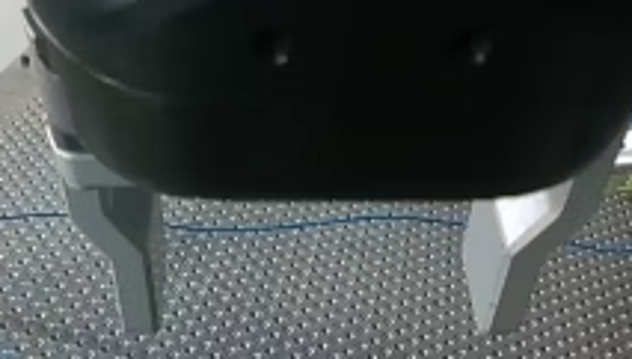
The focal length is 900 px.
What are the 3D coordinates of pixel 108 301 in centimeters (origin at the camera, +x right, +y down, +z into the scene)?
(-16.7, 9.7, 71.1)

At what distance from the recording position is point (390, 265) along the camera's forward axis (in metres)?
0.82

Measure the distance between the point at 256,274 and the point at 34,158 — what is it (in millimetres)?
269

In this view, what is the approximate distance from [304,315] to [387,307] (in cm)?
7.6

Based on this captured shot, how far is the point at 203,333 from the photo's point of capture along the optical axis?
698mm

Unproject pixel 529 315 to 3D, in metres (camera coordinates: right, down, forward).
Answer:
(0.185, 0.119, 0.791)

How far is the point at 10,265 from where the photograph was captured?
2.396ft

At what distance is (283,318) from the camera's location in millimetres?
730

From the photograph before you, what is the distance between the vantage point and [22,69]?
1040 mm

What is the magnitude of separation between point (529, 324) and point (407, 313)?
0.11 meters

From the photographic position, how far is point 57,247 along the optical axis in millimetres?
762

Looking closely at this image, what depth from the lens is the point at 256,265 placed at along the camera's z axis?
0.79 metres

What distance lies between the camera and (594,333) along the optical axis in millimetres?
784

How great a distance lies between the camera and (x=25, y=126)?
929 mm

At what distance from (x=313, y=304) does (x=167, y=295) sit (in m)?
0.12

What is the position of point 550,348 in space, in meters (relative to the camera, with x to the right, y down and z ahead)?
(0.194, 0.141, 0.755)

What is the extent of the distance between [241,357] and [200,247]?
14.6 cm
